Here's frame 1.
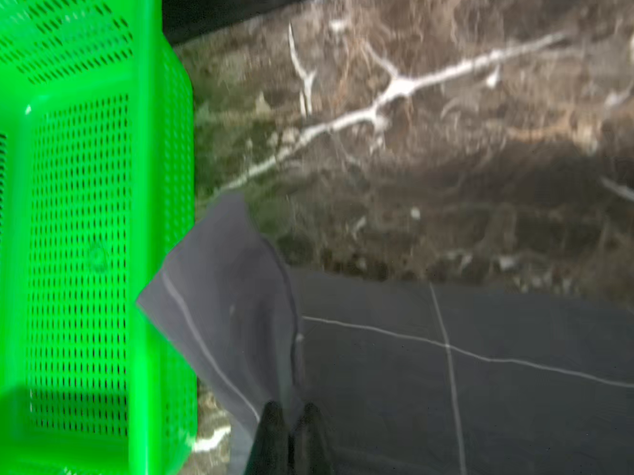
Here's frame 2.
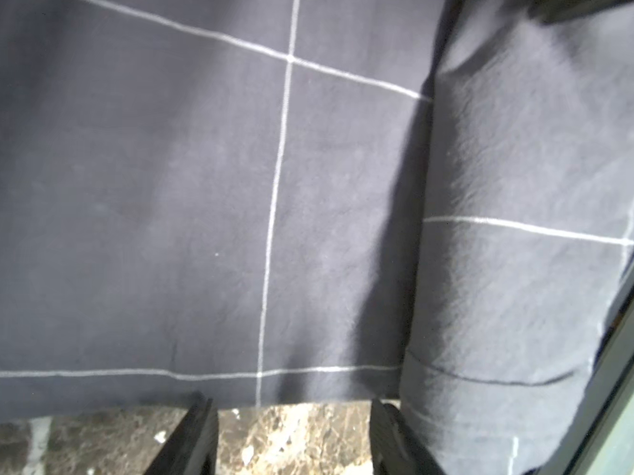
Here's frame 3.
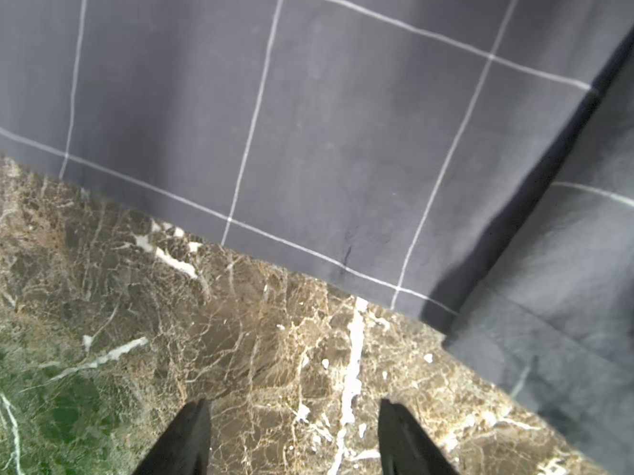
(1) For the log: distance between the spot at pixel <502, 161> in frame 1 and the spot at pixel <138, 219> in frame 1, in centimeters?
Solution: The distance separating the spot at pixel <502, 161> in frame 1 and the spot at pixel <138, 219> in frame 1 is roughly 21.8 centimeters.
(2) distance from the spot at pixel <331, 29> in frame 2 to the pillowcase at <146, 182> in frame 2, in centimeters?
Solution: The segment joining the spot at pixel <331, 29> in frame 2 and the pillowcase at <146, 182> in frame 2 has a length of 6.7 centimeters.
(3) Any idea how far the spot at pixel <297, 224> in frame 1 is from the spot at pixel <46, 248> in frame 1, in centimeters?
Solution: The Euclidean distance from the spot at pixel <297, 224> in frame 1 to the spot at pixel <46, 248> in frame 1 measures 24.5 centimeters.
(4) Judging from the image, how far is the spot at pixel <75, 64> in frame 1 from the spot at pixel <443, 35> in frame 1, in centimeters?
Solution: The distance separating the spot at pixel <75, 64> in frame 1 and the spot at pixel <443, 35> in frame 1 is roughly 30.6 centimeters.
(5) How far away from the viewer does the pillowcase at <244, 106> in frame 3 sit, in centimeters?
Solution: The camera is separated from the pillowcase at <244, 106> in frame 3 by 13.9 centimeters.
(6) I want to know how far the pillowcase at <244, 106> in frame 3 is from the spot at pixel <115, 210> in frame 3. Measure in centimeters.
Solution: The 3D distance between the pillowcase at <244, 106> in frame 3 and the spot at pixel <115, 210> in frame 3 comes to 8.9 centimeters.
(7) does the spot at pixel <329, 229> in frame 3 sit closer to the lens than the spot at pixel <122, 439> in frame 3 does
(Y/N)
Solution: Y
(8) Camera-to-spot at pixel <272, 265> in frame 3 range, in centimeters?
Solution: The depth at the spot at pixel <272, 265> in frame 3 is 16.3 centimeters.
